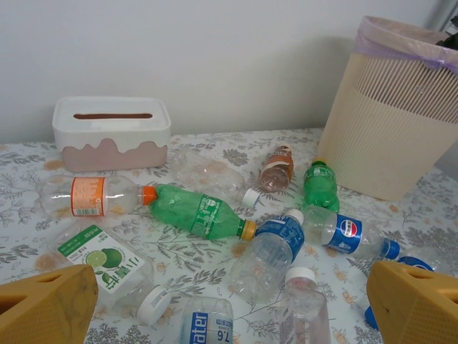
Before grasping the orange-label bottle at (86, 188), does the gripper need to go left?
Yes
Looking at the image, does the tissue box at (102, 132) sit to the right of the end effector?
No
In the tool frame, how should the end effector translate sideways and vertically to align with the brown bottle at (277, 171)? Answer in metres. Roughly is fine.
The in-plane displacement from the gripper axis to the brown bottle at (277, 171) amounts to 0.09 metres to the right and 0.15 metres down.
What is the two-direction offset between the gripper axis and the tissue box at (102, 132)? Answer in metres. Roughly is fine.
To center the tissue box at (102, 132) on the tool axis, the gripper moves 0.21 metres to the left and 0.07 metres down.
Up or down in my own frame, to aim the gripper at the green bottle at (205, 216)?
To aim directly at the green bottle at (205, 216), the end effector must shift, in its own frame, down.
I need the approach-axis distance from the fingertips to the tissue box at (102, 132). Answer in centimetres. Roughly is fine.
Roughly 37 centimetres ahead of the tips.
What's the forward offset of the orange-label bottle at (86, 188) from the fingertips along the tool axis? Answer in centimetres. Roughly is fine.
It's 27 centimetres.
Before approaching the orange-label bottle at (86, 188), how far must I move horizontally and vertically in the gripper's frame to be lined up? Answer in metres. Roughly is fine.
Go 0.20 metres to the left and 0.12 metres down.
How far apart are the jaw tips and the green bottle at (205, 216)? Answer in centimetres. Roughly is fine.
My estimate: 31 centimetres.
